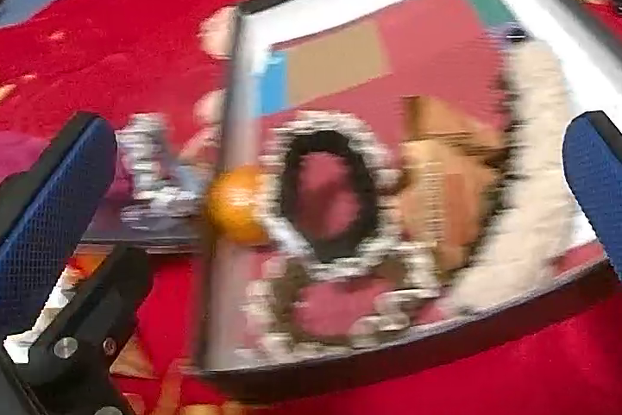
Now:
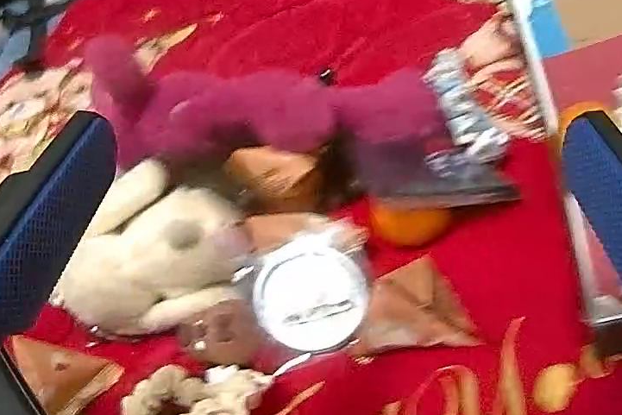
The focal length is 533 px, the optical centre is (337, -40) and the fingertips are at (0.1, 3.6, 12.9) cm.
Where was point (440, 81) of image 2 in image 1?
[124, 142]
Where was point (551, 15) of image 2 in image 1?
[280, 73]
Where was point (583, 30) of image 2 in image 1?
[303, 88]
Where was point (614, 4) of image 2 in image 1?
[339, 61]
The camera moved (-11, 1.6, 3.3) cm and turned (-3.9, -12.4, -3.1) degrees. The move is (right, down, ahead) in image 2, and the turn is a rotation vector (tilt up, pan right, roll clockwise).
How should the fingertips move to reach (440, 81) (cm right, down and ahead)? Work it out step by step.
In image 1: (124, 142)
Lens distortion: too large to triangulate
Depth ≈ 25.5 cm
Right of the camera ≈ 5.1 cm
Down from the camera ≈ 6.0 cm
From the fingertips = (right, down, depth) - fingertips = (5.1, 6.0, 25.5) - (0.1, 3.6, 12.9) = (5.0, 2.4, 12.6) cm
Between the fingers? no
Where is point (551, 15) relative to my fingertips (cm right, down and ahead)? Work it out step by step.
In image 1: (280, 73)
Lens distortion: too large to triangulate
Depth ≈ 34.4 cm
Right of the camera ≈ 14.7 cm
Down from the camera ≈ 3.7 cm
From the fingertips = (right, down, depth) - fingertips = (14.7, 3.7, 34.4) - (0.1, 3.6, 12.9) = (14.6, 0.1, 21.5) cm
Between the fingers? no
